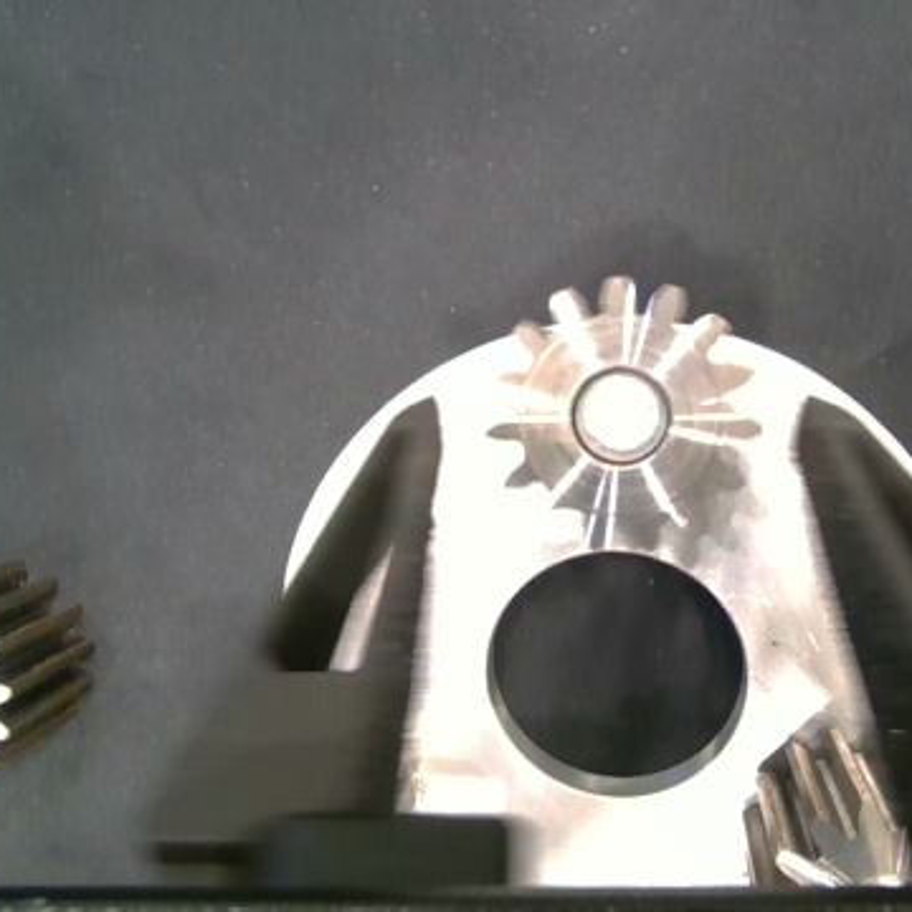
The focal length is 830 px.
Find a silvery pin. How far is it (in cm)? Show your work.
Location: (614, 411)
Edges: (571, 415), (670, 415)
Apparent size = 670 − 571 = 99 px
Physical size ≈ 1.4 cm
Distance from the camera = focal length × physical size / apparent size = 830 × 1.4 / 99 = 11.7 cm
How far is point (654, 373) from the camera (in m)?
0.117
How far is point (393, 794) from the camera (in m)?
0.071
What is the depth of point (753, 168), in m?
0.150
